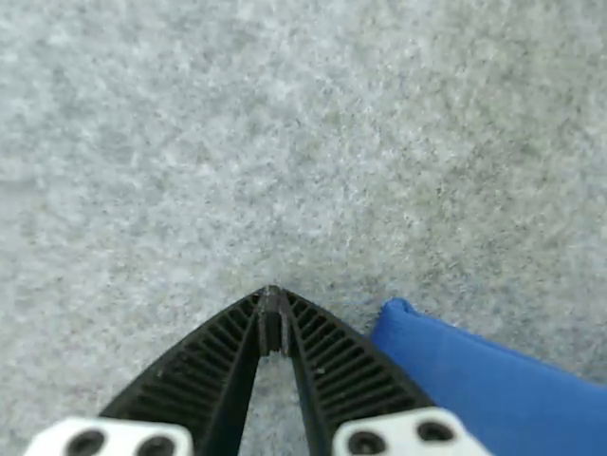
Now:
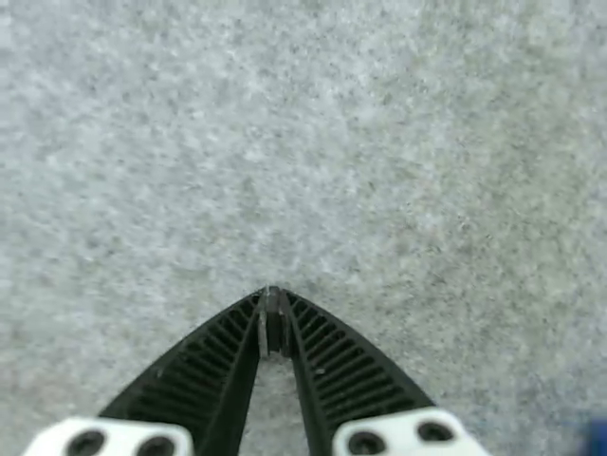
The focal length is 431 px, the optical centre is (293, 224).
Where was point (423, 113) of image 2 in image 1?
out of view
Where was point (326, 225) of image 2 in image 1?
[161, 111]
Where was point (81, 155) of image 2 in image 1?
out of view
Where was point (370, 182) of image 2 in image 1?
[204, 53]
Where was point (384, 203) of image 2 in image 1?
[225, 76]
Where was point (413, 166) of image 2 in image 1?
[253, 26]
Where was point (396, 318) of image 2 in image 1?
[263, 208]
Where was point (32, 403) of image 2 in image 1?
out of view
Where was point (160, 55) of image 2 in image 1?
out of view
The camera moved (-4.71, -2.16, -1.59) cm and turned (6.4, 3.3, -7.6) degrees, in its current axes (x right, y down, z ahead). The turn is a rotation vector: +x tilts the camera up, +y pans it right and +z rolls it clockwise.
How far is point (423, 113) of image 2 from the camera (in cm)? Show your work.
Match in image 1: out of view, so can't triangulate
Depth ≈ 12.9 cm
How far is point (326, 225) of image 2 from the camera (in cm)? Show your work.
Match in image 1: (161, 111)
Lens distortion: small
With the camera's turn undone = (161, 111) rotated by (-6.4, -3.3, 7.6) degrees = (150, 142)
Disparity in x = 150 − 326 = -176 px
Pixels from centre = 150 − 293 = -143 px
Depth = (focal length × move right − pixels from centre × move ahead) / disparity = (431 × (-4.71) − (-143) × (-1.59)) / (-176) = (-2030.01 − 227.37) / (-176) = -2257.38 / (-176) = 12.8 cm
